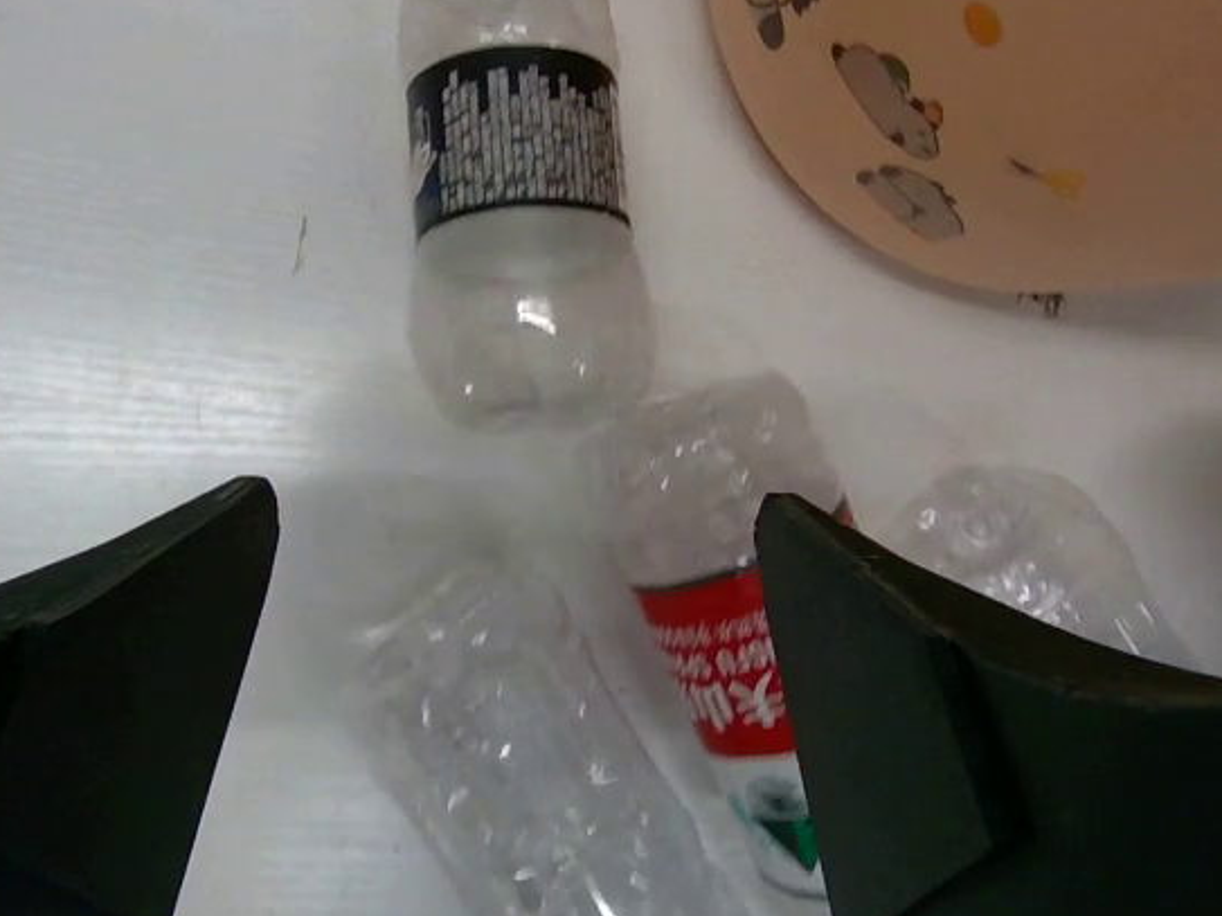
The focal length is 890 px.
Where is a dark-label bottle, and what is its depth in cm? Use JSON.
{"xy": [518, 156], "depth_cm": 20.5}
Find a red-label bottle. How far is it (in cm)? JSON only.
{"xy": [739, 651], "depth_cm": 21.3}
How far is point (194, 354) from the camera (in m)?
0.243
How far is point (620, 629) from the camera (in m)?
0.264
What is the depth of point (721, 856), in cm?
26.8
